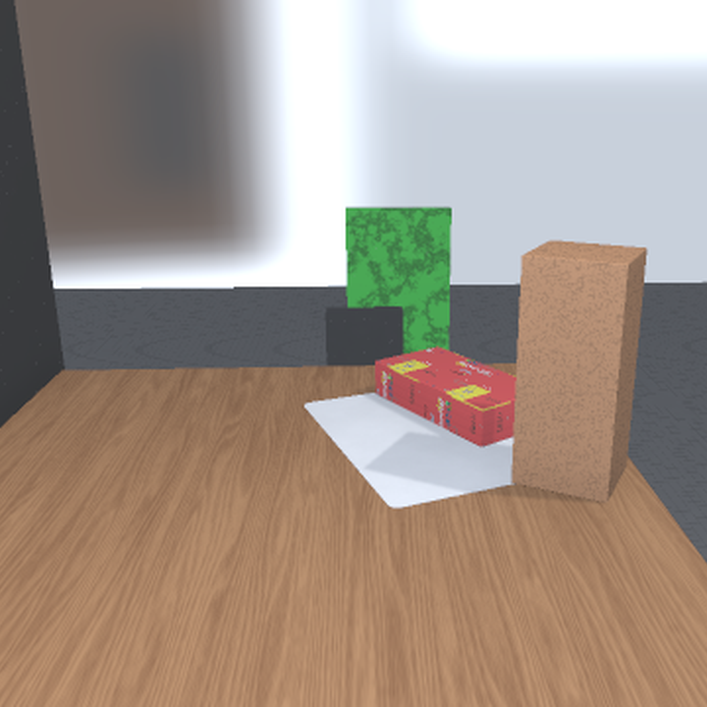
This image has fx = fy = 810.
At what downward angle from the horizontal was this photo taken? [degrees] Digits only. 18
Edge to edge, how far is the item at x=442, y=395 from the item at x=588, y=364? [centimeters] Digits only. 5
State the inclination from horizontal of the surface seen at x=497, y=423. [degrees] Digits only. 90
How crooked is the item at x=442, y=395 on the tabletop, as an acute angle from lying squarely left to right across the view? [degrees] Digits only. 57
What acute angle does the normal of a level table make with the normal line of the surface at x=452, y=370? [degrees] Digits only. 0
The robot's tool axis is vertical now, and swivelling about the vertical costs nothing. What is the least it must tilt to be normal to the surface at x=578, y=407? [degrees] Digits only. 90
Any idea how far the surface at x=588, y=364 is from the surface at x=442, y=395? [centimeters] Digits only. 26
